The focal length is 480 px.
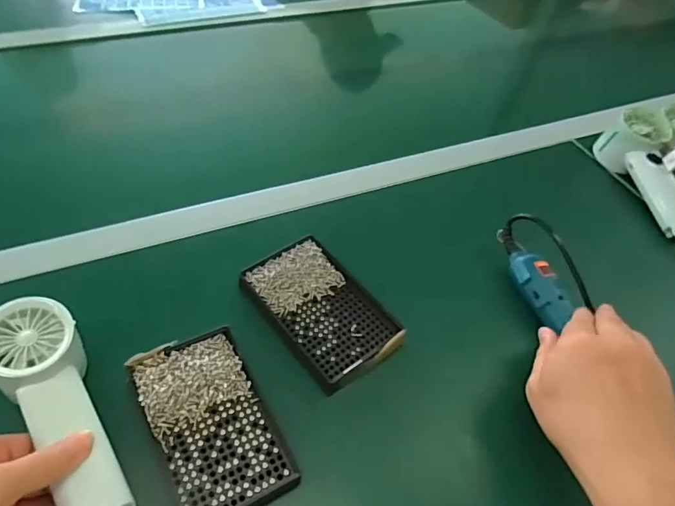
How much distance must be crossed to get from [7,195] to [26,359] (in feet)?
3.15

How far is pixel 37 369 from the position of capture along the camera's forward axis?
32.3 centimetres

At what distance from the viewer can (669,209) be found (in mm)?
591

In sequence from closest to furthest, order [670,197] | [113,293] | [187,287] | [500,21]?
[113,293], [187,287], [670,197], [500,21]

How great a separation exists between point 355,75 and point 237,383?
137.3cm

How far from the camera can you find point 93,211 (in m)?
1.33

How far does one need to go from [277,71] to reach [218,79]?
7.94 inches

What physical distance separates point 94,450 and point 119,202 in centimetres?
124.6

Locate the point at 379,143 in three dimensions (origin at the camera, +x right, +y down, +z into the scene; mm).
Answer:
(142, -382, 1663)

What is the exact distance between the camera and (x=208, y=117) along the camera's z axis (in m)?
1.62

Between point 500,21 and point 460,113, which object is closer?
point 500,21

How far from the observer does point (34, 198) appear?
1147 millimetres

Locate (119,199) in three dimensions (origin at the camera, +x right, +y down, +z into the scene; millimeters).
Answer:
(-669, -164, 1411)

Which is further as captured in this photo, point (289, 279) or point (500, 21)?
point (500, 21)

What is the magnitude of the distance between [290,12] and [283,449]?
775mm

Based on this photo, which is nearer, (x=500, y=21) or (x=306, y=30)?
(x=500, y=21)

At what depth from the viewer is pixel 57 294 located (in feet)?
1.41

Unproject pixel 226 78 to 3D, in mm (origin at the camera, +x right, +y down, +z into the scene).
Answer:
(-377, -586, 1574)

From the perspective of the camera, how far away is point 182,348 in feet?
1.27

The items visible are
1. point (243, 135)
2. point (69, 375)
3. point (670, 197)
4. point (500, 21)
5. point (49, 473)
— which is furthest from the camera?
point (243, 135)

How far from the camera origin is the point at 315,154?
1763mm

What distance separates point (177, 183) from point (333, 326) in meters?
1.32

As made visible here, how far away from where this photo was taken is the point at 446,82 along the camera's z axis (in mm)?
1476
